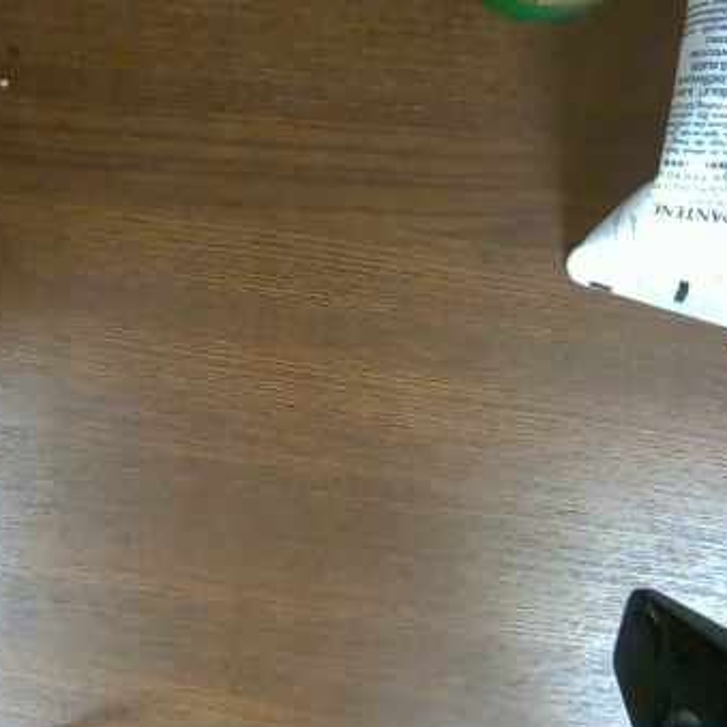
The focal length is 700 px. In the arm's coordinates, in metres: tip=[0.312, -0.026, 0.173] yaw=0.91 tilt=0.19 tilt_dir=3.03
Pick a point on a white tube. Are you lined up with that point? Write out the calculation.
White tube: pixel (702, 247)
Where the gripper would land: (323, 337)
Offset right in the picture ~ 0.113 m
Offset up in the picture ~ 0.041 m
Picture right, in the arm's axes = (cos(yaw), sin(yaw)) = (cos(0.91), sin(0.91)) = (0.614, 0.790)
Picture up, in the arm's axes = (-sin(yaw), cos(yaw)) = (-0.790, 0.614)
Move = offset right * picture right + offset up * picture up = 0.113 * (0.614, 0.790) + 0.041 * (-0.790, 0.614) = (0.037, 0.114) m
Goal = tip + move = (0.312, -0.026) + (0.037, 0.114) = (0.349, 0.088) m
Distance to move = sqrt(0.037**2 + 0.114**2) = 0.120 m
Lined up (within 0.02 m)? 0.120 >= 0.02, so no
